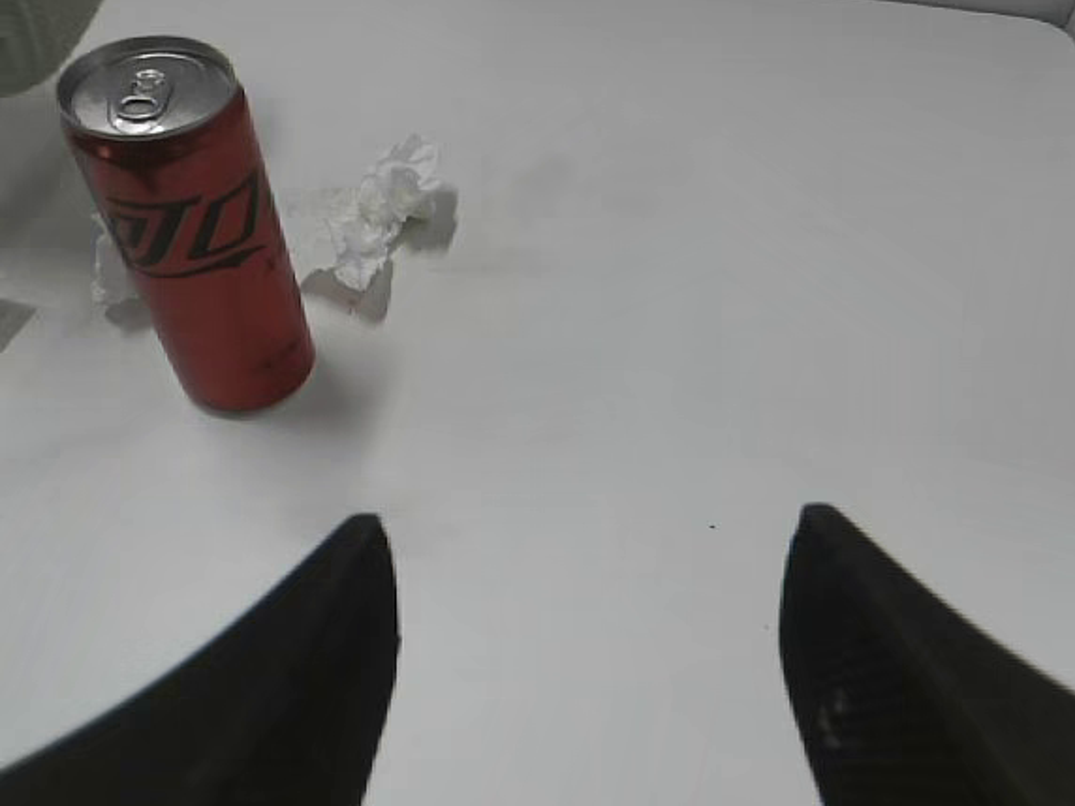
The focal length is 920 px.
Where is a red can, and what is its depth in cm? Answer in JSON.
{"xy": [156, 117], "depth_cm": 27.7}
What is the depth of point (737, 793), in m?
0.300
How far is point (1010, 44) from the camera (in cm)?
60.8
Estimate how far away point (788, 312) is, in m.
0.440
